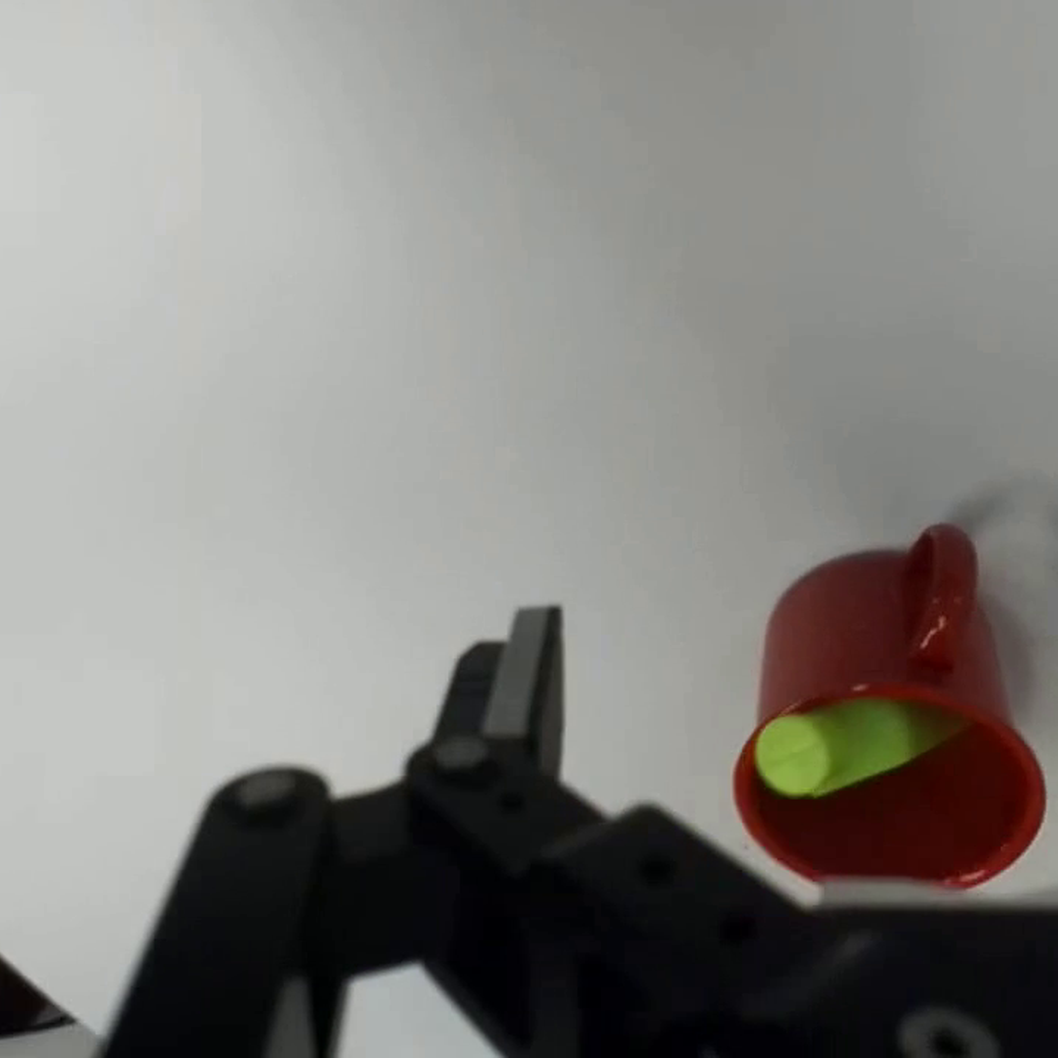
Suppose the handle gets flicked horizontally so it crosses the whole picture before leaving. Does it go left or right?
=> left
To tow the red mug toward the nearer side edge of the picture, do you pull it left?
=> no
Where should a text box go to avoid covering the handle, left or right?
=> left
